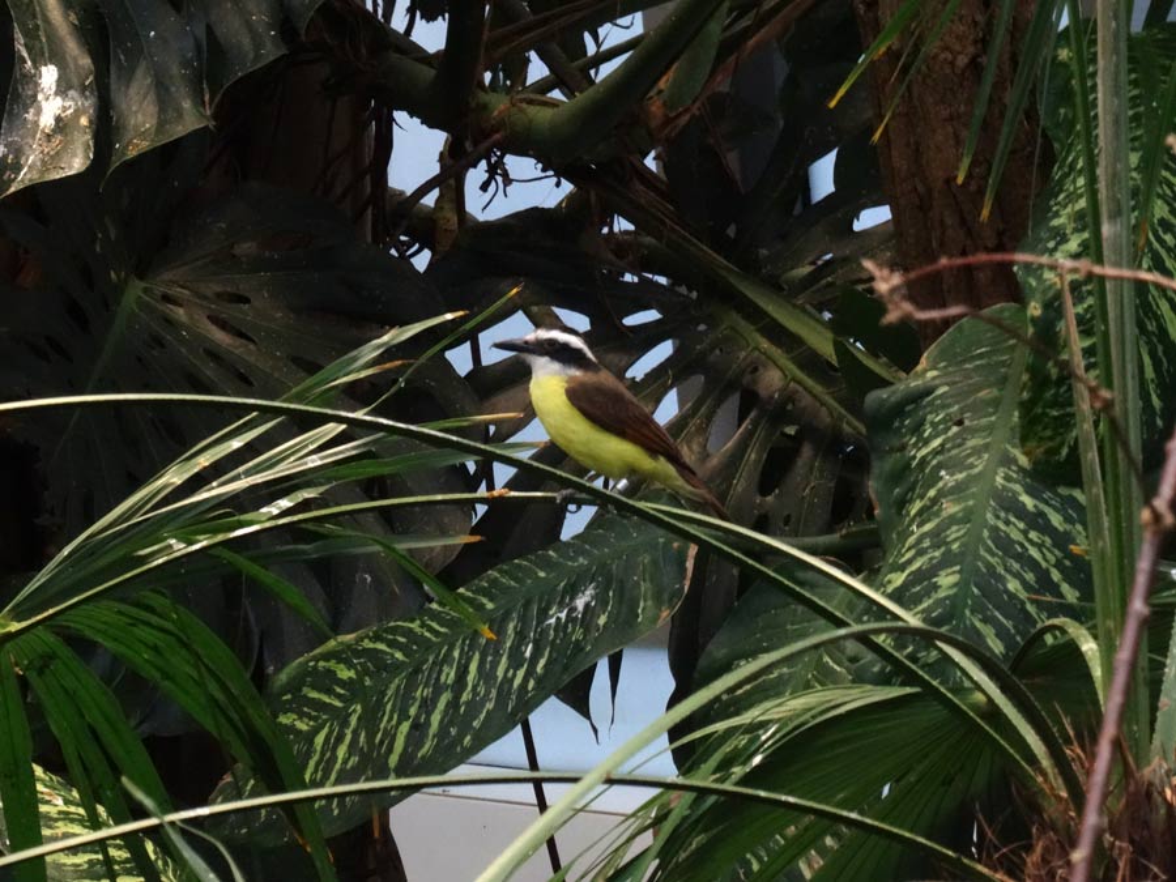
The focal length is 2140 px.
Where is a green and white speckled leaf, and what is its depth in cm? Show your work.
Position in the image: (464, 669)
Edges: (217, 799), (684, 544)
Span in pixels = √((684 − 217)² + (799 − 544)²) = 532 px
Actual span ≈ 32.5 cm
Depth = focal length × actual span / span in pixels = 2140 × 32.5 / 532 = 130.7 cm
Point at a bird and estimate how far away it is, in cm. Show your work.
Position in the image: (601, 417)
Edges: (499, 341), (727, 516)
Span in pixels = √((727 − 499)² + (516 − 341)²) = 287 px
Actual span ≈ 22.2 cm
Depth = focal length × actual span / span in pixels = 2140 × 22.2 / 287 = 165.5 cm
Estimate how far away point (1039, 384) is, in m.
1.169
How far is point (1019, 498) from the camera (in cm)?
118.0
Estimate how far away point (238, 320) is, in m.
1.610
